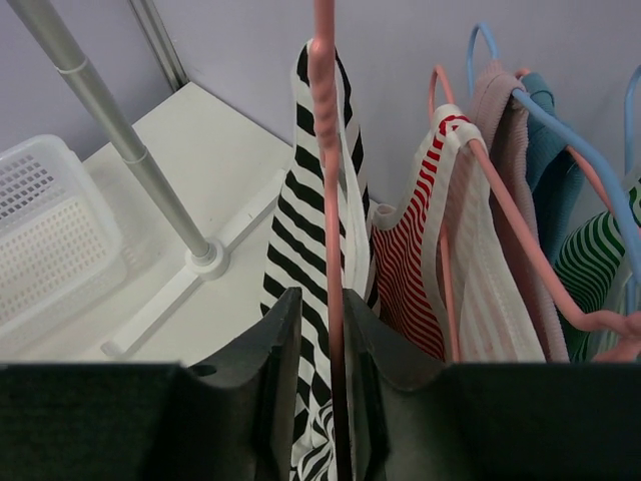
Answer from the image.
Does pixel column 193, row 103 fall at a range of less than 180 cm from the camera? yes
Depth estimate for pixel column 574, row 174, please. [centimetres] 18.3 cm
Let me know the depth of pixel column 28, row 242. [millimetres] 603 mm
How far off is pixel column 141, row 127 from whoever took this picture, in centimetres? 70.3 cm
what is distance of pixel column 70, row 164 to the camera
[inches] 21.3 in
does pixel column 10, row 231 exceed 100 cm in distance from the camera no
